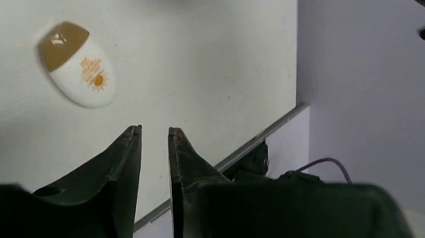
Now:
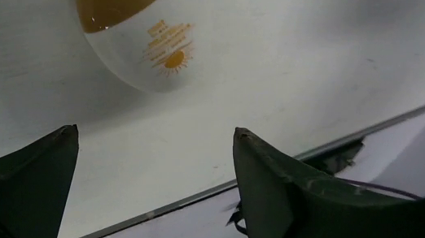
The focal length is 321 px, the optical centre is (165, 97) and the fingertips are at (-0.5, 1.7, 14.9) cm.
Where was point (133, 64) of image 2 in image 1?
[77, 86]
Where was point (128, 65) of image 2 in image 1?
[75, 87]
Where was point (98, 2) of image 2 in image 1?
[52, 54]
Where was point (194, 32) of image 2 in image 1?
[104, 63]
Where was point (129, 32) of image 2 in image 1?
[70, 66]
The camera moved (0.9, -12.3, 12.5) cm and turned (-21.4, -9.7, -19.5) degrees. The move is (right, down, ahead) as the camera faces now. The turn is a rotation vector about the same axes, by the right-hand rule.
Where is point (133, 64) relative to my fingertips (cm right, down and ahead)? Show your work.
Same point in image 1: (77, 86)
Lens distortion: small
With the camera's turn undone = (77, 86) rotated by (21.4, 9.7, 19.5) degrees = (158, -60)
Disparity in y = -60 − 64 = -124 px
Pixels from centre = -60 − 97 = -157 px
Depth = (focal length × move down − pixels from centre × move ahead) / disparity = (321 × (-12.3) − (-157) × 12.5) / (-124) = (-3948.3 − (-1962.5)) / (-124) = -1985.8 / (-124) = 16.0 cm
Right of the camera = (x − centre x) × depth / focal length = (133 − 165) × 16.0 / 321 = -1.6 cm
Down from the camera = (y − centre y) × depth / focal length = (64 − 97) × 16.0 / 321 = -1.6 cm
Offset = (right, down, depth) − fingertips = (-1.6, -1.6, 16.0) − (-0.5, 1.7, 14.9) = (-1.1, -3.3, 1.1) cm
Between the fingers? no
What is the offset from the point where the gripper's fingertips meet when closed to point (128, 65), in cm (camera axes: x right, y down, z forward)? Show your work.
Same point in image 1: (75, 87)
Lens distortion: small
With the camera's turn undone = (75, 87) rotated by (21.4, 9.7, 19.5) degrees = (155, -59)
Disparity in y = -59 − 65 = -124 px
Pixels from centre = -59 − 97 = -156 px
Depth = (focal length × move down − pixels from centre × move ahead) / disparity = (321 × (-12.3) − (-156) × 12.5) / (-124) = (-3948.3 − (-1950)) / (-124) = -1998.3 / (-124) = 16.1 cm
Right of the camera = (x − centre x) × depth / focal length = (128 − 165) × 16.1 / 321 = -1.9 cm
Down from the camera = (y − centre y) × depth / focal length = (65 − 97) × 16.1 / 321 = -1.6 cm
Offset = (right, down, depth) − fingertips = (-1.9, -1.6, 16.1) − (-0.5, 1.7, 14.9) = (-1.4, -3.3, 1.2) cm
Between the fingers? no
